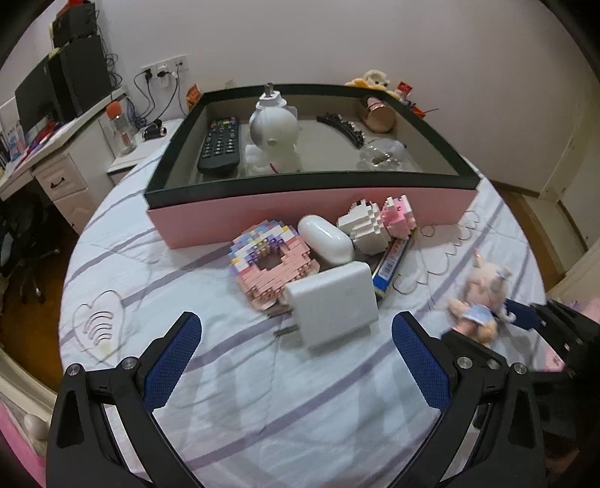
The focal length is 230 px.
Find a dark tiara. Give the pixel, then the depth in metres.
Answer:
(343, 126), 0.279 metres

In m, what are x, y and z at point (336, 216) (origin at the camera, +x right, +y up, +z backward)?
(0.031, 0.023, -0.169)

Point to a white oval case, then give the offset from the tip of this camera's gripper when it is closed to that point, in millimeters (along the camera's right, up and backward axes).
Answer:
(325, 240), offset (20, 39, -13)

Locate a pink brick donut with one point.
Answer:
[268,263]

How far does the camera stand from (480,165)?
131.1 cm

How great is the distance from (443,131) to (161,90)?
1633 millimetres

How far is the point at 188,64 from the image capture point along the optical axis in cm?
73.7

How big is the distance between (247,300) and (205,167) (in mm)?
138

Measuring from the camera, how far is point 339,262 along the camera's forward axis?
143 millimetres

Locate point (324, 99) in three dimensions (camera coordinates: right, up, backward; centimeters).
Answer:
(4.4, 22.1, -29.4)

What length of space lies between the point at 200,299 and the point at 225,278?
2.4 centimetres

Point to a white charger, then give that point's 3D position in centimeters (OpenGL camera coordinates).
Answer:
[332,304], at (2.1, -3.2, -12.5)

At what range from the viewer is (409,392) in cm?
11.2

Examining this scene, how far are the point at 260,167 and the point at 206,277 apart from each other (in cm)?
10.5

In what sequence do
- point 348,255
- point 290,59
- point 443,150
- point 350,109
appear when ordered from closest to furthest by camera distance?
point 348,255, point 443,150, point 350,109, point 290,59

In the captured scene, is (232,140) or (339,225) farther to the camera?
(232,140)

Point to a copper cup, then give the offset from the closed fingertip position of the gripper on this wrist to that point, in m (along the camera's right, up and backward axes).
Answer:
[379,113], offset (0.118, 0.221, -0.138)

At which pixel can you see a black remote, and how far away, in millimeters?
(220, 145), 227 millimeters

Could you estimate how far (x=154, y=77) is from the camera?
2.393 feet

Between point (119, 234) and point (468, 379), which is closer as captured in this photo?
point (468, 379)

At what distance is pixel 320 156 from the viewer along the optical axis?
24.6 centimetres

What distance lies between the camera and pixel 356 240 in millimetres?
153

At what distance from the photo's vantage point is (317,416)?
107 millimetres
